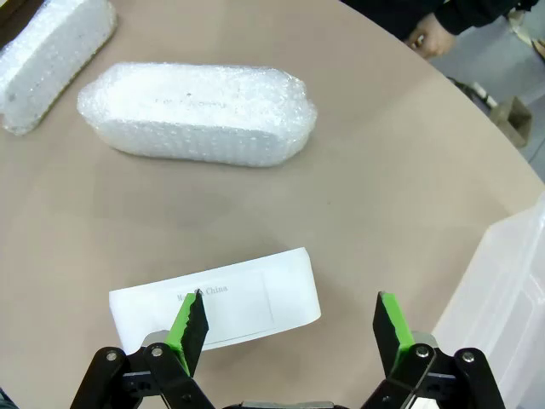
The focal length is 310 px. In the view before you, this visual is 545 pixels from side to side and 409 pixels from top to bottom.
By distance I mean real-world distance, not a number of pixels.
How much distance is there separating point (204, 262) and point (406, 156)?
214 mm

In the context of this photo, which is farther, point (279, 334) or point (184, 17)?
point (184, 17)

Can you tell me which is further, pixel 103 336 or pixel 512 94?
pixel 512 94

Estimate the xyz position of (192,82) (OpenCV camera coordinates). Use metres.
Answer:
(-0.054, -0.087, 0.193)

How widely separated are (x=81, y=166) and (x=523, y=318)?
51.0 centimetres

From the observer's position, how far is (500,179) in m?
0.294

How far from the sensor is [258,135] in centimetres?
20.3

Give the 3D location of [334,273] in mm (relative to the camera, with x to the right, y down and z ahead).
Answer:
(52, 54, 257)

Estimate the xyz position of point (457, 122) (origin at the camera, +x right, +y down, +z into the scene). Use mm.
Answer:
(210, -101, 300)

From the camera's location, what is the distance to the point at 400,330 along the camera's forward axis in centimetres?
10.1

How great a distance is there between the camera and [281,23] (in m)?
0.298

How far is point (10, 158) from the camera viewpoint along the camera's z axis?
0.242 meters

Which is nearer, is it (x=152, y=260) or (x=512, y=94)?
(x=152, y=260)

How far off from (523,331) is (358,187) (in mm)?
281

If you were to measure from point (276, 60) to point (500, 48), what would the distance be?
7.813 ft

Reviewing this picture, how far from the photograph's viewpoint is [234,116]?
0.192 metres

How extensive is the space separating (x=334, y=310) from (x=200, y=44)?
0.944 feet

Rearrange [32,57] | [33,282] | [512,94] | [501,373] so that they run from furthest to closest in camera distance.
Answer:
[512,94]
[501,373]
[33,282]
[32,57]

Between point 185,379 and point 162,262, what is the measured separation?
0.585 ft

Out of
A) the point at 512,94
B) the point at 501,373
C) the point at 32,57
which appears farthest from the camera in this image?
the point at 512,94

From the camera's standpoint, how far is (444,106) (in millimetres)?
302

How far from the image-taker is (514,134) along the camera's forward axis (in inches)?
46.24

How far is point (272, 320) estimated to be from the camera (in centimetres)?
17.7
